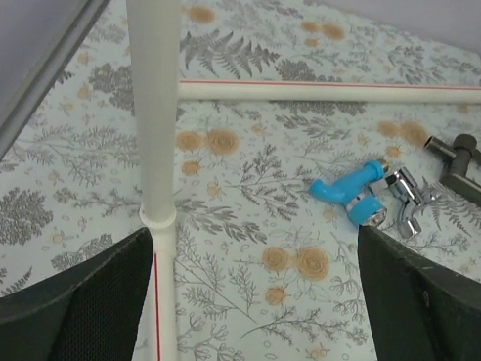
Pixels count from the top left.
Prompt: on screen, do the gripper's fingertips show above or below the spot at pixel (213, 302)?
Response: In the image, the gripper's fingertips are above the spot at pixel (213, 302).

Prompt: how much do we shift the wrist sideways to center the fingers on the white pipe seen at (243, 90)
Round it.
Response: Close to 0.02 metres left.

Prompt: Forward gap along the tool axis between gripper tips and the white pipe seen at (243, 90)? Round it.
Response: That'd be 0.34 metres.

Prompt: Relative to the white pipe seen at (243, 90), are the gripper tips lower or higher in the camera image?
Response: In the camera image, the gripper tips appear lower than the white pipe seen at (243, 90).

